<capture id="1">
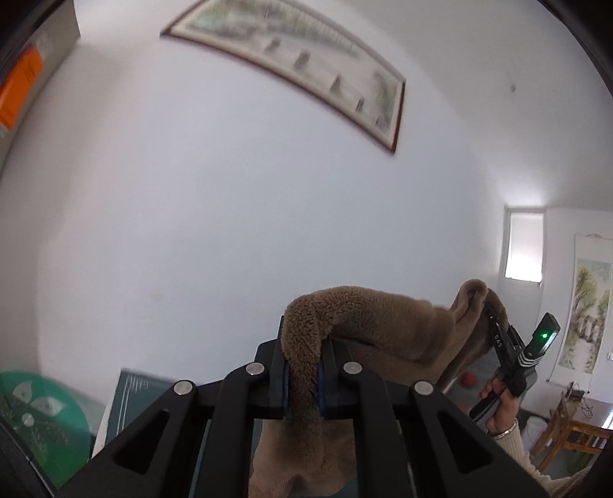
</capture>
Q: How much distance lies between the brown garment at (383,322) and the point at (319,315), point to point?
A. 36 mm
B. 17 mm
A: A
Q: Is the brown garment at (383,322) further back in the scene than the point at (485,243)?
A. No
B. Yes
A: A
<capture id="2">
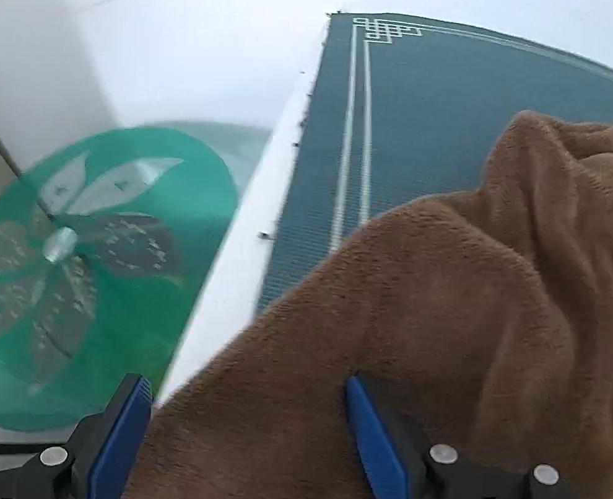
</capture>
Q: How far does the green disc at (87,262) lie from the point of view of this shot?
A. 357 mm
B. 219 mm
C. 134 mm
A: A
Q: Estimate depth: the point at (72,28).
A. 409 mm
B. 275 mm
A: A
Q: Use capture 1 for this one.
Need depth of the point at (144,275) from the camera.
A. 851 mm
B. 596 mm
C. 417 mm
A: B
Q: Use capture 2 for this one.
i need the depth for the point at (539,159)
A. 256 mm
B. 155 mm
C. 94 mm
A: B
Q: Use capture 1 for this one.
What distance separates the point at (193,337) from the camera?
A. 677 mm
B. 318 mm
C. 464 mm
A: A
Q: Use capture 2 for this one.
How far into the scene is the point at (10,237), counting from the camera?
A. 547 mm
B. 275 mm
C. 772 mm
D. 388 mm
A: D
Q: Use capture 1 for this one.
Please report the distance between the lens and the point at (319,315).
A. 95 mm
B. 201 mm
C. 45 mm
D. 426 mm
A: A
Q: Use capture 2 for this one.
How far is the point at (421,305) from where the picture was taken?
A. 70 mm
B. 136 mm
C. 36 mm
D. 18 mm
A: B
